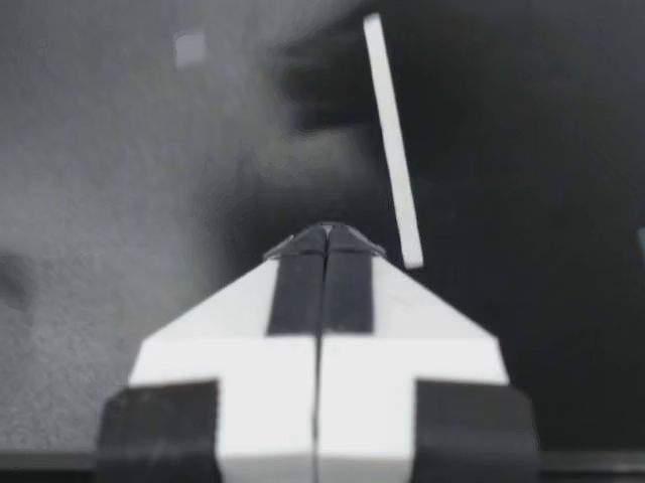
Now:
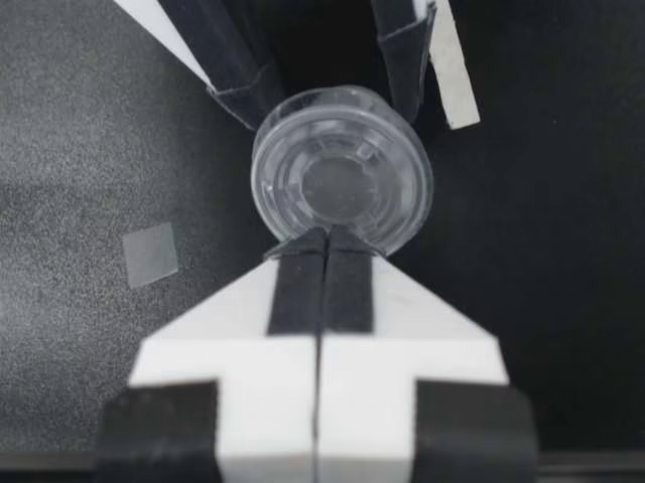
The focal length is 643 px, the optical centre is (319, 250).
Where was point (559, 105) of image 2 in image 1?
[470, 250]
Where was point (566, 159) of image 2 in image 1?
[472, 283]
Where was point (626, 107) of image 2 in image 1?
[508, 256]
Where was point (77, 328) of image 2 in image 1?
hidden
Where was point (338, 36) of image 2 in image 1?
[341, 191]
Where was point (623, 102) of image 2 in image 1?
[506, 253]
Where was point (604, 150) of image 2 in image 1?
[493, 280]
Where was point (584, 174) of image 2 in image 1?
[481, 293]
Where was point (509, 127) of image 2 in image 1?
[440, 260]
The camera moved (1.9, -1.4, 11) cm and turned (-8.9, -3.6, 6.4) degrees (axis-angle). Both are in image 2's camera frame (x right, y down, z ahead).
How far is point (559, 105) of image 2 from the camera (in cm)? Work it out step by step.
Match in image 1: (470, 250)
Lens distortion: small
With the camera's turn undone = (470, 250) rotated by (8.9, 3.6, -6.4) degrees = (509, 129)
Shift in x = 509 - 559 = -50 px
Pixels from centre = 509 - 319 = 190 px
Depth = (focal length × move right - pixels from centre × move ahead) / shift = (643 × 1.9 - 190 × 11) / (-50) = (1221.7 - 2090) / (-50) = -868.3 / (-50) = 17.4 cm
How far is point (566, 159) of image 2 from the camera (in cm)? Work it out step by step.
Match in image 1: (472, 283)
Lens distortion: small
With the camera's turn undone = (472, 283) rotated by (8.9, 3.6, -6.4) degrees = (514, 163)
Shift in x = 514 - 566 = -52 px
Pixels from centre = 514 - 319 = 195 px
Depth = (focal length × move right - pixels from centre × move ahead) / shift = (643 × 1.9 - 195 × 11) / (-52) = (1221.7 - 2145) / (-52) = -923.3 / (-52) = 17.8 cm
